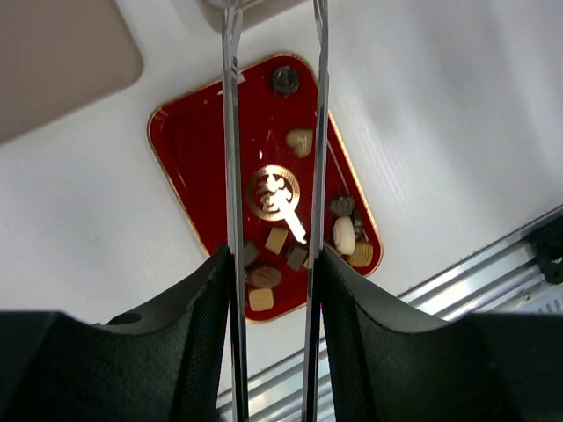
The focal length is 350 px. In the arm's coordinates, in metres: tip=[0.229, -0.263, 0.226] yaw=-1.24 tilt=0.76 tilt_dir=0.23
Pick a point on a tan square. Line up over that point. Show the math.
Tan square: pixel (278, 235)
Spot straight below the gripper: (256, 206)
Offset right in the image ≈ 0.022 m
Offset up in the image ≈ -0.029 m
Image right, in the arm's axes = (cos(yaw), sin(yaw)) = (cos(-1.24), sin(-1.24)) = (0.325, -0.946)
Image up, in the arm's axes = (-sin(yaw), cos(yaw)) = (0.946, 0.325)
Move = offset right × image right + offset up × image up = 0.022 × (0.325, -0.946) + (-0.029) × (0.946, 0.325) = (-0.020, -0.030) m
New position = tip + move = (0.229, -0.263) + (-0.020, -0.030) = (0.209, -0.293) m
Length of the move = √((-0.020)² + (-0.030)²) = 0.036 m
Lined up to begin with (within 0.02 m)? 0.036 ≥ 0.02, so no
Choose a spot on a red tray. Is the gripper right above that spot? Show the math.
Red tray: pixel (186, 138)
Spot straight below the gripper: (256, 206)
Offset right in the image ≈ -0.068 m
Offset up in the image ≈ 0.068 m
Image right, in the arm's axes = (cos(yaw), sin(yaw)) = (cos(-1.24), sin(-1.24)) = (0.325, -0.946)
Image up, in the arm's axes = (-sin(yaw), cos(yaw)) = (0.946, 0.325)
Move = offset right × image right + offset up × image up = -0.068 × (0.325, -0.946) + 0.068 × (0.946, 0.325) = (0.042, 0.086) m
New position = tip + move = (0.229, -0.263) + (0.042, 0.086) = (0.271, -0.177) m
Length of the move = √(0.042² + 0.086²) = 0.096 m
Lined up (within 0.02 m)? 0.096 ≥ 0.02, so no
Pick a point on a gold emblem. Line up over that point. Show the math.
Gold emblem: pixel (273, 189)
Spot straight below the gripper: (256, 206)
Offset right in the image ≈ 0.018 m
Offset up in the image ≈ 0.017 m
Image right, in the arm's axes = (cos(yaw), sin(yaw)) = (cos(-1.24), sin(-1.24)) = (0.325, -0.946)
Image up, in the arm's axes = (-sin(yaw), cos(yaw)) = (0.946, 0.325)
Move = offset right × image right + offset up × image up = 0.018 × (0.325, -0.946) + 0.017 × (0.946, 0.325) = (0.022, -0.012) m
New position = tip + move = (0.229, -0.263) + (0.022, -0.012) = (0.251, -0.275) m
Length of the move = √(0.022² + (-0.012)²) = 0.025 m
Lined up to begin with (within 0.02 m)? 0.025 ≥ 0.02, so no
